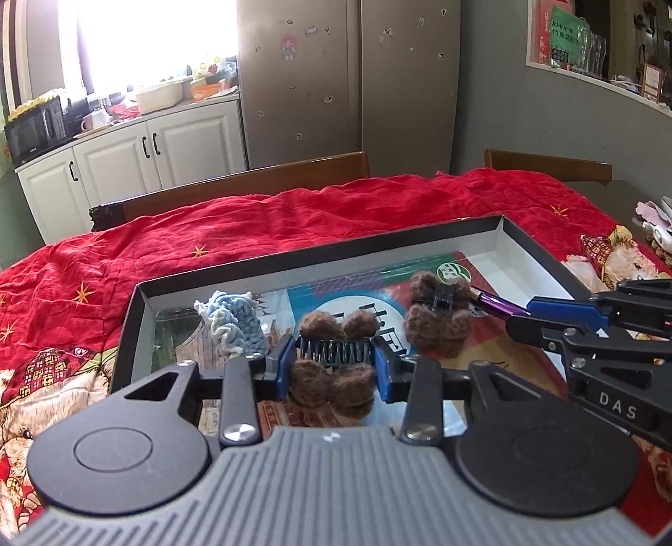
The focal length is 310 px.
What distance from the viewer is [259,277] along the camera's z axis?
224mm

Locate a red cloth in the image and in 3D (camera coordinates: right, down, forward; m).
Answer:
(294,219), at (-0.040, -0.051, 0.328)

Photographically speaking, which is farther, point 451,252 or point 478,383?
point 451,252

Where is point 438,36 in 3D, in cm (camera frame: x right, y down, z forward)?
(43.2, -94.1, 96.9)

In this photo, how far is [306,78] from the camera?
3.194ft

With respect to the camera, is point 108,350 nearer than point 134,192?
Yes

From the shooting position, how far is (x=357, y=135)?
3.788ft

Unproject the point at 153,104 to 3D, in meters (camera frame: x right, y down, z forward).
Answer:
(-0.871, -0.790, 1.191)

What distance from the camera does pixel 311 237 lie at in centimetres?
30.3

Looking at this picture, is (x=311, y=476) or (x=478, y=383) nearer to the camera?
(x=311, y=476)

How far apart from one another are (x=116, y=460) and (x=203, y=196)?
47.1cm

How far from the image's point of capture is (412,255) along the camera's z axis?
9.91 inches

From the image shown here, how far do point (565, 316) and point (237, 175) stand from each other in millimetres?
463

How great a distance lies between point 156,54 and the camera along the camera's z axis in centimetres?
128.8

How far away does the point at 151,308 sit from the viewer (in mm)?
205

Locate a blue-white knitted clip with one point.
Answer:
[233,321]

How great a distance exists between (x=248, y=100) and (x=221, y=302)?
1.042 m

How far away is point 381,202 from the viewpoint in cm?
34.5

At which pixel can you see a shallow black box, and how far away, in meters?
(324,248), 0.229 meters
